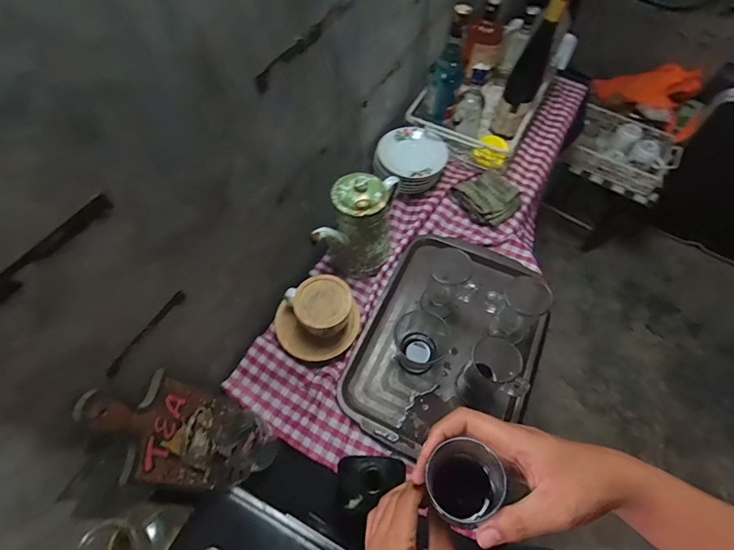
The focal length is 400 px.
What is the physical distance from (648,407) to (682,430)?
0.424ft

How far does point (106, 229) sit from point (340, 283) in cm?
38.4

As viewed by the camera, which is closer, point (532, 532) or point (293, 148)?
point (532, 532)

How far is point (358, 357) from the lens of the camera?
29.45 inches

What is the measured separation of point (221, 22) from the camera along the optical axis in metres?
0.395

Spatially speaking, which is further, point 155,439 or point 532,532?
point 155,439

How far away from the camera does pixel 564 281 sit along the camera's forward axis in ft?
5.761

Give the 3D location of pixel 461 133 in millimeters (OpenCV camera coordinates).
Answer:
(212, -318, 900)

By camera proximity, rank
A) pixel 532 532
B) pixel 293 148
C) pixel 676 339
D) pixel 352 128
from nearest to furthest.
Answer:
pixel 532 532, pixel 293 148, pixel 352 128, pixel 676 339

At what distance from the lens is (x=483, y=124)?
100.0 centimetres

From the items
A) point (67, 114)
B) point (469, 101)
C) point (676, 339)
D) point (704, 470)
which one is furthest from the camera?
point (676, 339)

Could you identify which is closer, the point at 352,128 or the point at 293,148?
the point at 293,148

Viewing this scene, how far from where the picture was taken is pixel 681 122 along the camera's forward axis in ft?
4.763

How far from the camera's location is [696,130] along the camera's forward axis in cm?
149.8

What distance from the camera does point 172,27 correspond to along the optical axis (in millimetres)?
352

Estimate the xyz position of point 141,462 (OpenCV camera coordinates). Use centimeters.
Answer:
(-28.2, 23.5, 50.1)

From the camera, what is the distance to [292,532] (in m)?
0.403

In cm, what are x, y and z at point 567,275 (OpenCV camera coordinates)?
(87.4, 0.4, 174.9)

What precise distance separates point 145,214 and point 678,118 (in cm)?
176.6

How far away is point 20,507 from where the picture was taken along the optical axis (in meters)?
0.427

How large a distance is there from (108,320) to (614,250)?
72.92 inches

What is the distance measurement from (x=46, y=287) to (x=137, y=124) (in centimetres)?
16.8

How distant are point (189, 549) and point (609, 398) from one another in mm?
1479
